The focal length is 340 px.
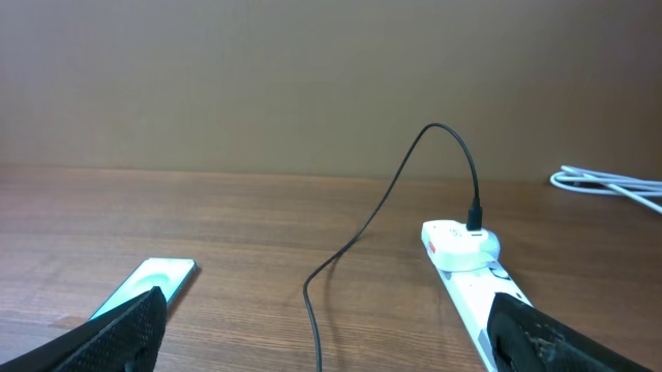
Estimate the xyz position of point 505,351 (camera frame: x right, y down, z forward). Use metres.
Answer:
(0.046, 0.043, 0.086)

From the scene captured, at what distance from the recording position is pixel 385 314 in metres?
0.34

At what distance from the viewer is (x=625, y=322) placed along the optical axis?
0.32 meters

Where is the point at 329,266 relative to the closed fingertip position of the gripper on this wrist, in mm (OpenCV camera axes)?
(2, 64, 313)

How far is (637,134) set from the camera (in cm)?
56.0

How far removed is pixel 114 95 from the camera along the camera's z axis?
64.2 cm

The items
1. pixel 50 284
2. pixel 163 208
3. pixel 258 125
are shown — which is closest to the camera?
pixel 50 284

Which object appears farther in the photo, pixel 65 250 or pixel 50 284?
pixel 65 250

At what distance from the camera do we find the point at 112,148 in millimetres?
692

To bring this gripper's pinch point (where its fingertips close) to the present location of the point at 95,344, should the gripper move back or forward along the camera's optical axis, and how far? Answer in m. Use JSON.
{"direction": "back", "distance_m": 0.028}

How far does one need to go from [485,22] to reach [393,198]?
310 millimetres

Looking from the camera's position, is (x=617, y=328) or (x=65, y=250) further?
(x=65, y=250)

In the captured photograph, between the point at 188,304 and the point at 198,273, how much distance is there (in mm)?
52

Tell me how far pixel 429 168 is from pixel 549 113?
0.22 meters

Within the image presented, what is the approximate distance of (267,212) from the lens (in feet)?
1.74

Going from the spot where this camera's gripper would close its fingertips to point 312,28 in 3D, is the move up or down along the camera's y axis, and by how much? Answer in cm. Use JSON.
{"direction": "up", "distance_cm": 29.2}

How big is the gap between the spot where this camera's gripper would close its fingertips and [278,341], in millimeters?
244

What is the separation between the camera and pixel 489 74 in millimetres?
548

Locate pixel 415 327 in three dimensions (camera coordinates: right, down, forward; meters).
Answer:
(0.084, 0.137, 0.321)

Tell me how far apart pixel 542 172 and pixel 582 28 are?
0.24m

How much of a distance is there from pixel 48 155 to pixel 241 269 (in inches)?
24.16

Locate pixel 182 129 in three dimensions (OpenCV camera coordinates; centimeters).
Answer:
(-28.5, -10.8, 65.6)

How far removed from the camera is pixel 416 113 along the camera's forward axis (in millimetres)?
590

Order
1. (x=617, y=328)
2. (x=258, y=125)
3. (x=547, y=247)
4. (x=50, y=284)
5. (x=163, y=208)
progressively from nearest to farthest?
(x=617, y=328) < (x=50, y=284) < (x=547, y=247) < (x=163, y=208) < (x=258, y=125)

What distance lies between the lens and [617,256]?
0.41 m

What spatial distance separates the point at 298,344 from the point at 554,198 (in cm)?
49.4

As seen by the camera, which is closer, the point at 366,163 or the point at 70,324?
the point at 70,324
